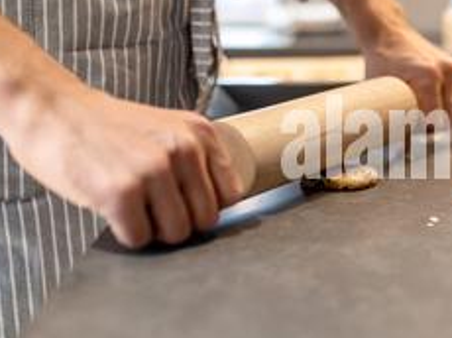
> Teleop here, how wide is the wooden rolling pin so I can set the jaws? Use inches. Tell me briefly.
The width of the wooden rolling pin is 2.5 inches.
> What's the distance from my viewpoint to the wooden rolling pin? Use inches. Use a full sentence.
The photo places the wooden rolling pin at a depth of 43.4 inches.
